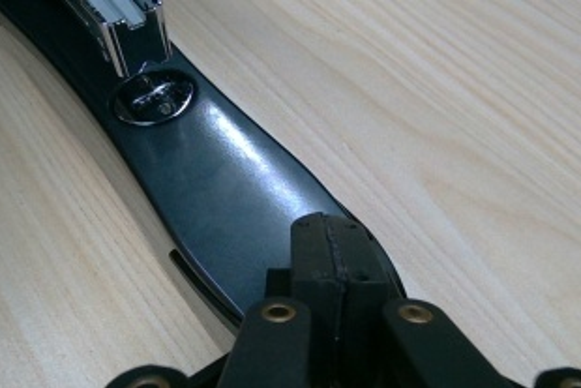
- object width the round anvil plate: 1.0 inches
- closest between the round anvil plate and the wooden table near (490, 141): the round anvil plate
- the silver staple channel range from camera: 4.4 inches
